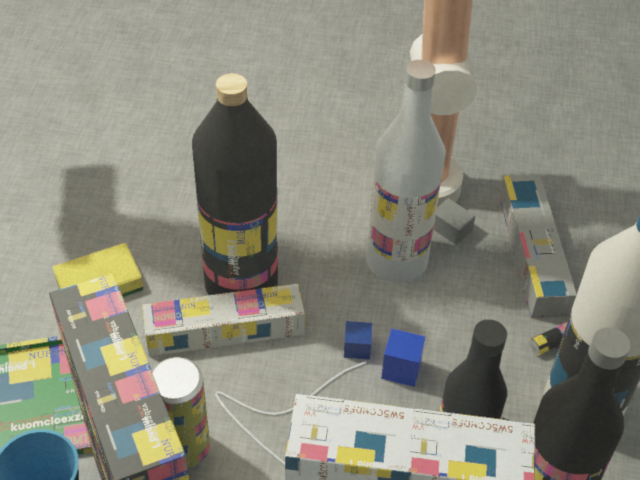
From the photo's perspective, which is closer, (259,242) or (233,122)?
(233,122)

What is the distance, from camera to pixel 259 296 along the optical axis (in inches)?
47.60

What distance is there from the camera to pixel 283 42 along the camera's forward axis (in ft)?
5.15

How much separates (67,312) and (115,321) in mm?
42

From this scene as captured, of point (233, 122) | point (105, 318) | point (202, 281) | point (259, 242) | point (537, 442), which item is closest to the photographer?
point (105, 318)

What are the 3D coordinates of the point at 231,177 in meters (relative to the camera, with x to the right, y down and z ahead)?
(-0.090, -0.063, 1.077)

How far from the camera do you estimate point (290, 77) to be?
1520mm

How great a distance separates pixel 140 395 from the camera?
82.9 cm

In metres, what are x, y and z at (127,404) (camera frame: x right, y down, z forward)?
(-0.149, 0.127, 0.823)

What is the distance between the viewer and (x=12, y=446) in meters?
1.03

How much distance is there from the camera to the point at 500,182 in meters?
1.39

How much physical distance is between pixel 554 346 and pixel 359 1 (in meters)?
0.68

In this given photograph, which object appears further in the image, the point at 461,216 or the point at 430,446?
the point at 461,216

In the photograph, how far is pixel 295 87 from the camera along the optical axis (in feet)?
4.94

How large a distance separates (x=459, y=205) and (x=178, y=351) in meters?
0.39

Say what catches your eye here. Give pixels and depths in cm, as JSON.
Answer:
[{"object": "bottle", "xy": [236, 192], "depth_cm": 109.4}, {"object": "block", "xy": [403, 357], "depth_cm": 115.2}]

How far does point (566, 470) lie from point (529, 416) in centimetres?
21.4

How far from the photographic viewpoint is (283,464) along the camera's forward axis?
1116 mm
